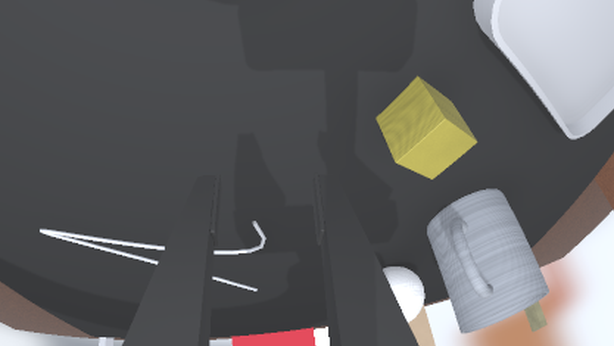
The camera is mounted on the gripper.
Pixel (547, 16) vs the mug near (492, 256): is the first one farther from the camera? Yes or no?
no
Which of pixel (130, 262) or the block near (424, 130) is the shorter distance from the camera?
The block near (424, 130), by the look of it.
Which one is more distant from the lens: pixel (309, 3) or the ball near (407, 290)?
Farther: the ball near (407, 290)
